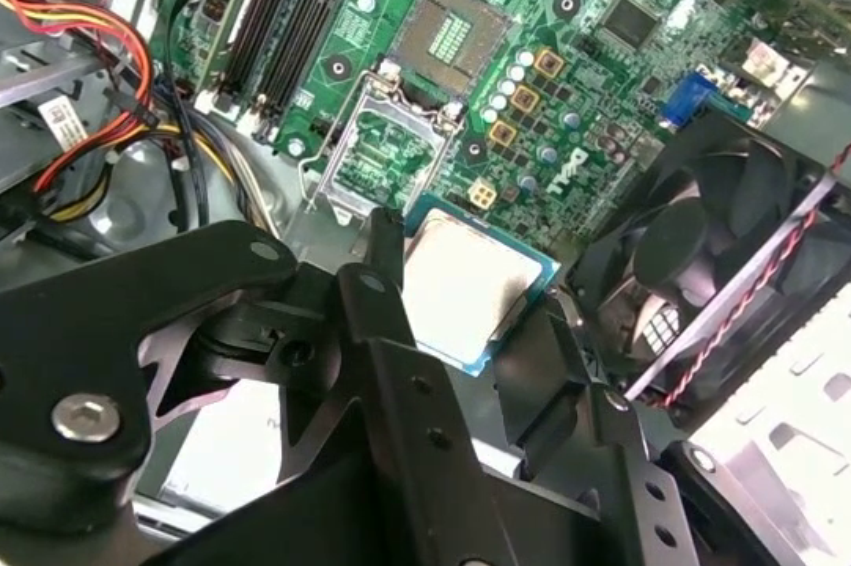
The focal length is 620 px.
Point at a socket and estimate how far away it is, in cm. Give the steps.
Pixel: (449, 38)
Edges: (409, 9), (493, 59)
Span in the image = √((493 − 409)² + (59 − 9)²) = 98 px
Real span ≈ 4.3 cm
Distance from the camera = focal length × real span ÷ span in the image = 620 × 4.3 ÷ 98 = 27.2 cm
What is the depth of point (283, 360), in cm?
11.2
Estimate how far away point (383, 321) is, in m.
0.105
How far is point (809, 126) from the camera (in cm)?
23.6
